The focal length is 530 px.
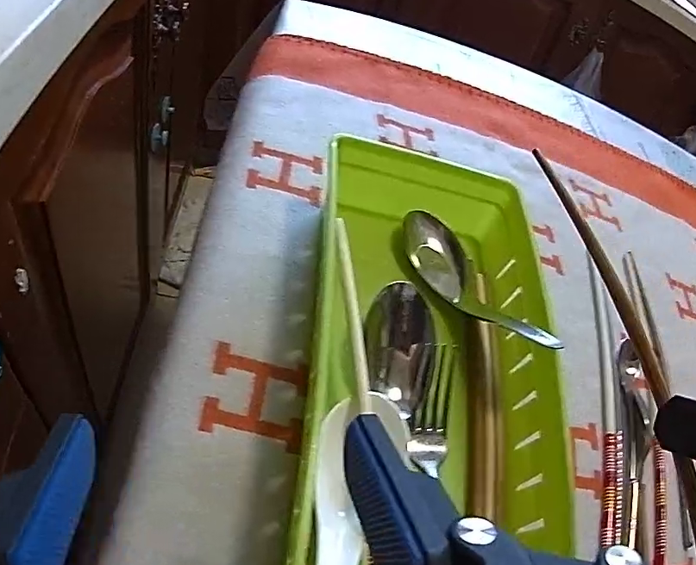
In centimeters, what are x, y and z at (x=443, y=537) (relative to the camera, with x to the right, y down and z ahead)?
(1.8, 4.1, 8.0)

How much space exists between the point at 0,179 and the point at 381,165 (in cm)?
21.4

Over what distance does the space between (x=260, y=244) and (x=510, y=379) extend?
15.1 cm

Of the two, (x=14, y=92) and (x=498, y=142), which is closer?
(x=14, y=92)

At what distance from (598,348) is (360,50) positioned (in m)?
0.31

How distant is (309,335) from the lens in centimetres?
25.9

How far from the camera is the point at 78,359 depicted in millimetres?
479

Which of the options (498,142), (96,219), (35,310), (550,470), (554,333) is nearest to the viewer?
(550,470)

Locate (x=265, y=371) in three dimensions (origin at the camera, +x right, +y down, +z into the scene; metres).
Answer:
(-0.037, 0.041, 0.240)

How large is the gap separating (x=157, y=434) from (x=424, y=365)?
0.12 m

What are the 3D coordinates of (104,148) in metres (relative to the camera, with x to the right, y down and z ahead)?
(-0.218, -0.126, 0.438)

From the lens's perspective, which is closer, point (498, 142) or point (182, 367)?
point (182, 367)

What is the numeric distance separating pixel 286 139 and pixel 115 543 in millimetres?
264

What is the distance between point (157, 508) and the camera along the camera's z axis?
18.9cm

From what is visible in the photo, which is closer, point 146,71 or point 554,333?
point 554,333

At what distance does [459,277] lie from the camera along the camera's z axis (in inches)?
11.65

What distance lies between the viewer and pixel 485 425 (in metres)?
0.25

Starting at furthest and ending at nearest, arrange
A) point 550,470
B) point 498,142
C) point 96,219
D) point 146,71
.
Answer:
point 146,71, point 96,219, point 498,142, point 550,470

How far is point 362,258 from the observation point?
0.30 meters

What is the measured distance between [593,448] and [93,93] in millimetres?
435

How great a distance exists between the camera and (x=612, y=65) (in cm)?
96.3

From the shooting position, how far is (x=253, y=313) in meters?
0.26

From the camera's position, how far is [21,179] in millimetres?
267
